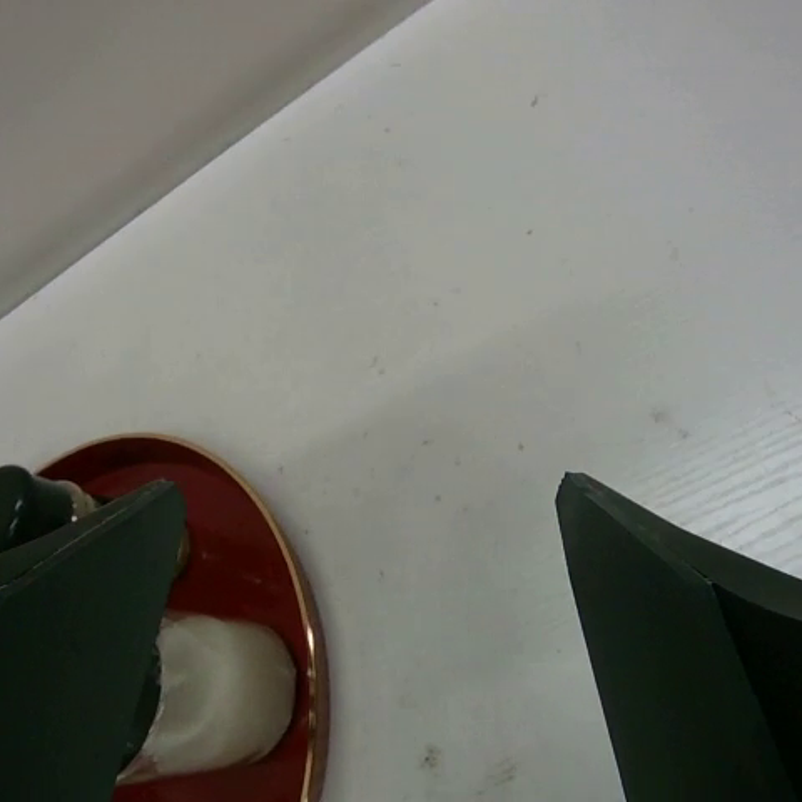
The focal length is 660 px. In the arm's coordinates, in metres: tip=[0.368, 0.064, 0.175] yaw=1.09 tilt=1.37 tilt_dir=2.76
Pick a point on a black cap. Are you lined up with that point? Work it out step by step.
Black cap: pixel (14, 508)
Where the gripper would land if lowered vertically: (549, 602)
Error right in the image ≈ -0.193 m
Error up in the image ≈ 0.038 m
Image right, in the arm's axes = (cos(yaw), sin(yaw)) = (cos(1.09), sin(1.09)) = (0.462, 0.887)
Image up, in the arm's axes = (-sin(yaw), cos(yaw)) = (-0.887, 0.462)
Move = error right × image right + error up × image up = -0.193 × (0.462, 0.887) + 0.038 × (-0.887, 0.462) = (-0.123, -0.154) m
New position = tip + move = (0.368, 0.064) + (-0.123, -0.154) = (0.245, -0.090) m
Length of the move = √((-0.123)² + (-0.154)²) = 0.197 m
Lined up (within 0.02 m)? 0.197 ≥ 0.02, so no
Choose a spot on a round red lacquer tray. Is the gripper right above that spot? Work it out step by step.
Round red lacquer tray: pixel (244, 572)
Where the gripper would land if lowered vertically: (549, 602)
Error right in the image ≈ -0.154 m
Error up in the image ≈ 0.029 m
Image right, in the arm's axes = (cos(yaw), sin(yaw)) = (cos(1.09), sin(1.09)) = (0.462, 0.887)
Image up, in the arm's axes = (-sin(yaw), cos(yaw)) = (-0.887, 0.462)
Move = error right × image right + error up × image up = -0.154 × (0.462, 0.887) + 0.029 × (-0.887, 0.462) = (-0.097, -0.123) m
New position = tip + move = (0.368, 0.064) + (-0.097, -0.123) = (0.271, -0.059) m
Length of the move = √((-0.097)² + (-0.123)²) = 0.157 m
Lined up (within 0.02 m)? 0.157 ≥ 0.02, so no
